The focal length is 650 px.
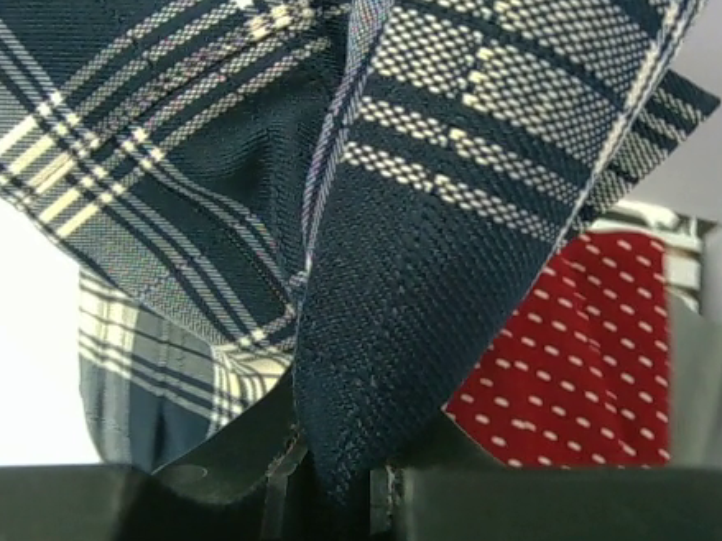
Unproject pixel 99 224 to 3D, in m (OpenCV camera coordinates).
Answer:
(-0.054, -0.009, 0.135)

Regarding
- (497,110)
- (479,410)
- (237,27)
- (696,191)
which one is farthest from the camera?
(696,191)

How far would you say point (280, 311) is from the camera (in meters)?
0.14

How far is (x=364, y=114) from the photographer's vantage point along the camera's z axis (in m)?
0.09

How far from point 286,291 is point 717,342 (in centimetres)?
37.6

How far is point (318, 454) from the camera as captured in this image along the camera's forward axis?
0.274ft

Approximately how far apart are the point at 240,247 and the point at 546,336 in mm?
220

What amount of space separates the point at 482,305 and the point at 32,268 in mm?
451

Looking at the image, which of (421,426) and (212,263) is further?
(212,263)

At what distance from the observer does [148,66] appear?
12.6 centimetres

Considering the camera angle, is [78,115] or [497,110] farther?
[78,115]

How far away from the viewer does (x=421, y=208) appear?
84 millimetres

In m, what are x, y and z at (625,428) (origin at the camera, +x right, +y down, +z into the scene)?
(0.127, 0.076, 0.308)

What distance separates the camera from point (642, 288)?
335mm

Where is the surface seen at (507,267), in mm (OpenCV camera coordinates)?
(20, 0, 88)

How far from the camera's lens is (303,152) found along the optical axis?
130mm

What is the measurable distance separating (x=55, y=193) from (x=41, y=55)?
27 millimetres

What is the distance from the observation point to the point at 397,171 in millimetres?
84

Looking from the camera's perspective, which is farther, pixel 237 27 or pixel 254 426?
pixel 237 27

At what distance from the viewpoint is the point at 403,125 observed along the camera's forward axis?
0.08m

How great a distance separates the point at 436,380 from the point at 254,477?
0.095 feet

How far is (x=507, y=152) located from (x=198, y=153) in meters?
0.07

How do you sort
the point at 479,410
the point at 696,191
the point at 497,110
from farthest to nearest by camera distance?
the point at 696,191
the point at 479,410
the point at 497,110
